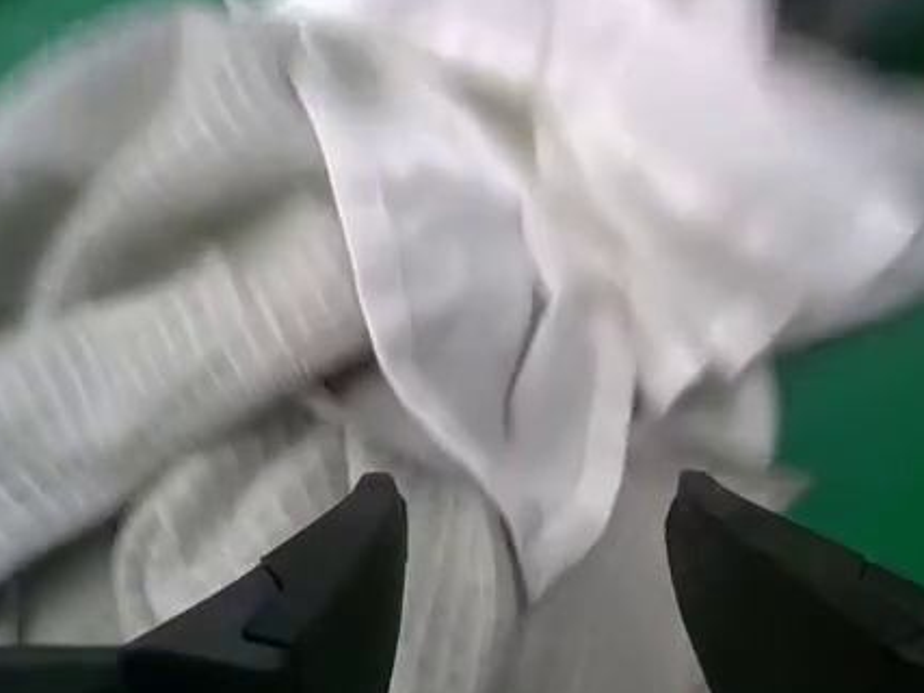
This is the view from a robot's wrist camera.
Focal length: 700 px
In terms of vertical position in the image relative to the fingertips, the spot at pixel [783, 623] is further down.
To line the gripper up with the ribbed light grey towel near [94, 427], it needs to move 4.4 inches to the left.
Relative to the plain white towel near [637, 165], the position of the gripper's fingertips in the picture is lower.
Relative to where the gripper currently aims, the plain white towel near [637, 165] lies 1.5 inches to the right and 1.8 inches up.
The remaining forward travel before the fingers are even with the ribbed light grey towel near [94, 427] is 3.0 inches.
